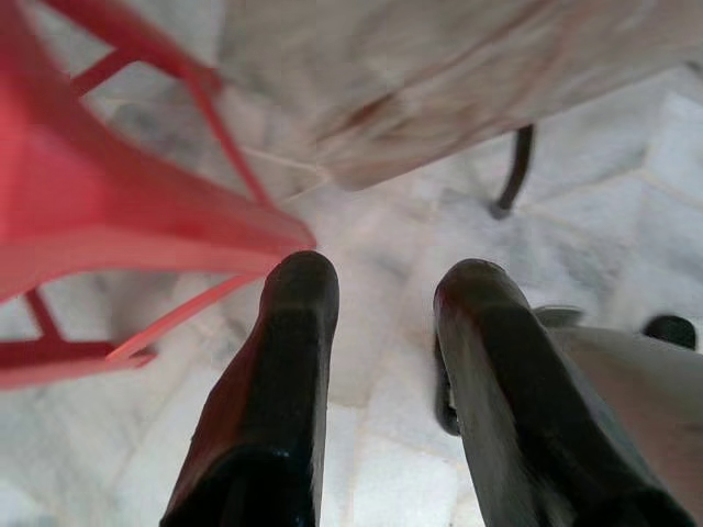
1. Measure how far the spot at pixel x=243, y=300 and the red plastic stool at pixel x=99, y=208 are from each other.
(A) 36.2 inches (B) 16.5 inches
(B)
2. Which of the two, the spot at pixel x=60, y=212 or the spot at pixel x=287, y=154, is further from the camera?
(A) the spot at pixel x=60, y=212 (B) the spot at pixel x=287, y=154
(B)
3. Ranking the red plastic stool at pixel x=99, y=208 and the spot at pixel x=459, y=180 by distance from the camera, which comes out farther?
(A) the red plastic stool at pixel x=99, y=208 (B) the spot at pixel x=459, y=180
(B)
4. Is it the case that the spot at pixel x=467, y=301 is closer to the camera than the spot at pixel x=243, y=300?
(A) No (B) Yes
(B)
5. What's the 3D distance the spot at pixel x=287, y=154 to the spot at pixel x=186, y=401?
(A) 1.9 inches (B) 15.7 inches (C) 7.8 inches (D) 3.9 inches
(B)
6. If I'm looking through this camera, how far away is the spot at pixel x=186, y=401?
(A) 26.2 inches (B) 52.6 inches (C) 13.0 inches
(A)
